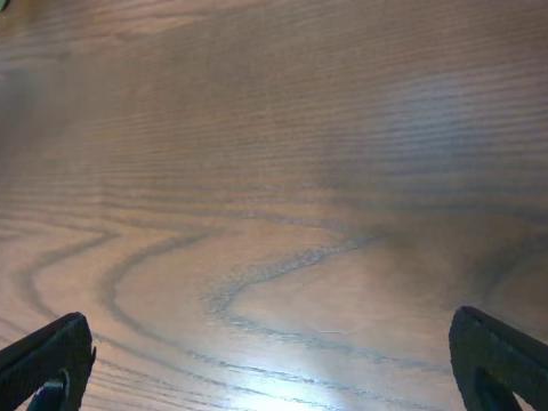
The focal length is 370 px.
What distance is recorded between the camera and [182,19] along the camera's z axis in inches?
12.24

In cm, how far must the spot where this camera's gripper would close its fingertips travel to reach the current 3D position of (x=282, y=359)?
12.6

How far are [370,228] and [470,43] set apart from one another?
0.119m

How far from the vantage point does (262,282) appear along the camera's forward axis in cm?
22.5

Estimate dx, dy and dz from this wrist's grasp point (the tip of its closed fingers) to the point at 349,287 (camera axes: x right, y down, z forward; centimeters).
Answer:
(4.5, 1.0, 11.0)

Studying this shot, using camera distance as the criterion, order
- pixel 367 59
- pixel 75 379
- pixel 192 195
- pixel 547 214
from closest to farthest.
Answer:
pixel 75 379, pixel 547 214, pixel 367 59, pixel 192 195

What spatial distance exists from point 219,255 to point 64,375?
15.6 cm

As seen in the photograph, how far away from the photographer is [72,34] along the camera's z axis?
371mm

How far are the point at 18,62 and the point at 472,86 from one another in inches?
17.69

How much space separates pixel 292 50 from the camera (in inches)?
10.15

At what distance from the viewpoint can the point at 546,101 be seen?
7.45 inches

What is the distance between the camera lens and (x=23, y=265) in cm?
31.6

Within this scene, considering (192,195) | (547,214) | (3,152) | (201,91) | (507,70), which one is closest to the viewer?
(547,214)

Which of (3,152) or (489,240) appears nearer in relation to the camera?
(489,240)

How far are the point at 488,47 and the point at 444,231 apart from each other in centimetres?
10.6

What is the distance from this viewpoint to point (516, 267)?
17.7 centimetres

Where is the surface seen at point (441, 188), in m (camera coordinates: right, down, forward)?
(0.088, -0.009, 0.198)

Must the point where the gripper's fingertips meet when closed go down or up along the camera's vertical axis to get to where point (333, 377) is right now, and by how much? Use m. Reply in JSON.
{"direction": "down", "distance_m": 0.056}

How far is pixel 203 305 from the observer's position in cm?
23.7

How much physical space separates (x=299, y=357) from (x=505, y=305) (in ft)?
0.347

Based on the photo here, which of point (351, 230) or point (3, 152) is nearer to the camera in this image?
point (351, 230)

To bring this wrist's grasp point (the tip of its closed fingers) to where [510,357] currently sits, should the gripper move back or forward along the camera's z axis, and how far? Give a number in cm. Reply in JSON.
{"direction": "back", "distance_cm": 2.5}

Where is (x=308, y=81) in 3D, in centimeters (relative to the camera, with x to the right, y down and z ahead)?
(2.3, -8.2, 24.7)

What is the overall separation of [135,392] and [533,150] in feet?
0.896

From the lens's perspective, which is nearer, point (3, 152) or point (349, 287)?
point (349, 287)

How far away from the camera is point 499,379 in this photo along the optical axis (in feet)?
0.237

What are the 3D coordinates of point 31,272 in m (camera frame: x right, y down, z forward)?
(-0.208, 0.057, 0.309)
